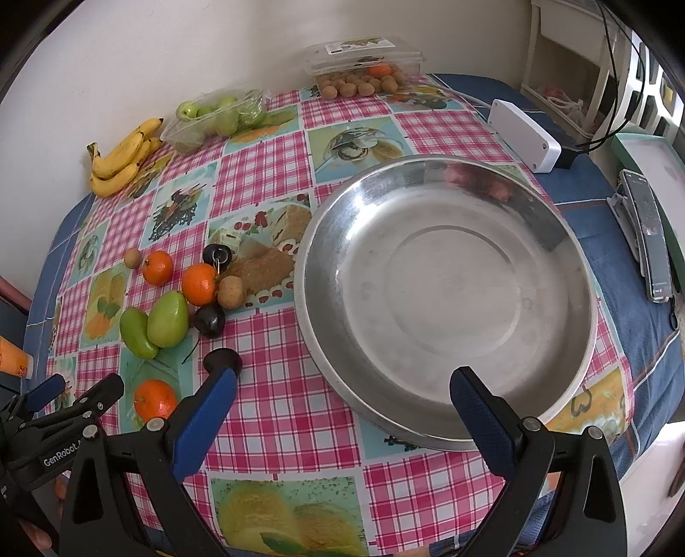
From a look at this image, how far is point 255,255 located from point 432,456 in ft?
0.721

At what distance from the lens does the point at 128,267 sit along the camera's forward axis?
0.246 metres

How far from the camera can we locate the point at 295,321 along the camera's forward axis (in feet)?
0.655

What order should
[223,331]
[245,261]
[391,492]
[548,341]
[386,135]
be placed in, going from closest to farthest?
[391,492] < [548,341] < [223,331] < [245,261] < [386,135]

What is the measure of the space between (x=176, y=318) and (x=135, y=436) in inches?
5.98

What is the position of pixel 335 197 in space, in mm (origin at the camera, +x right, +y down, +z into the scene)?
(-5, -77, 200)

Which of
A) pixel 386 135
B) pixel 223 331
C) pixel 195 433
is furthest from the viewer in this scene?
pixel 386 135

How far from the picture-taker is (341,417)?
165 mm

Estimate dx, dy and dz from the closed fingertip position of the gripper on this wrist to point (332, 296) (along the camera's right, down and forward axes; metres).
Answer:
(-0.008, -0.035, 0.063)

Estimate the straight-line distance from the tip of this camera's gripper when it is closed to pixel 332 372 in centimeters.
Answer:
1.9

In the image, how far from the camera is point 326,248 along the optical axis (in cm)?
19.8

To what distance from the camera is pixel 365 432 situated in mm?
158

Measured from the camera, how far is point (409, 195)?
0.735 feet

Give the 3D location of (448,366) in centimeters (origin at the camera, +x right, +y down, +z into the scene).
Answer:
(7.5, 5.0, 16.8)

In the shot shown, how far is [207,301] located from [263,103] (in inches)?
12.83

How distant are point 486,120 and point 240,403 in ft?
1.507

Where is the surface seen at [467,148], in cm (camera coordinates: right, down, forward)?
(15.4, -17.8, 25.8)

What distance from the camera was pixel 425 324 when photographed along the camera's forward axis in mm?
183

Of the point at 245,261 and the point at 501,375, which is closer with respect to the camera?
the point at 501,375

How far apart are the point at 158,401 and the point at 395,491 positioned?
0.186 metres

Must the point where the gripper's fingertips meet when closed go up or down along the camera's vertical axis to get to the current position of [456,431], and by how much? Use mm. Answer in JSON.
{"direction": "down", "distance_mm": 44}

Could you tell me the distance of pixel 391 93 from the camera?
0.334m

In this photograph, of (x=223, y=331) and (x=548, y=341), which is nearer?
(x=548, y=341)

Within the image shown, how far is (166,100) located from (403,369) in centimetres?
62.3

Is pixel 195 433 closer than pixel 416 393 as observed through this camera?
Yes

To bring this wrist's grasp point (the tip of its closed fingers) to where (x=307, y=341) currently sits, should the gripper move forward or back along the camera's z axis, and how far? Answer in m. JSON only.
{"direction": "forward", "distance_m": 0.027}

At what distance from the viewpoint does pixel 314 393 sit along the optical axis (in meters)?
0.174
